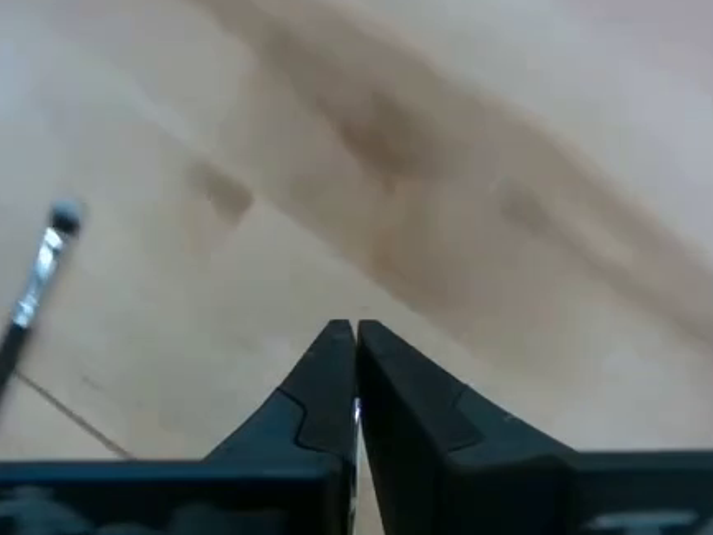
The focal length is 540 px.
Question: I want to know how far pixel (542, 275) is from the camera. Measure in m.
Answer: 0.151

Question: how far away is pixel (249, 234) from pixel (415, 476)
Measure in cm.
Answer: 9.6

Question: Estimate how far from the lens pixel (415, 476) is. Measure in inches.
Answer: 2.8

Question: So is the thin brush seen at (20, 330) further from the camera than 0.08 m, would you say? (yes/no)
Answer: Yes

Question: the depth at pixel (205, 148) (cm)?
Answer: 15.0

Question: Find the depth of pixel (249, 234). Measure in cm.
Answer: 15.1

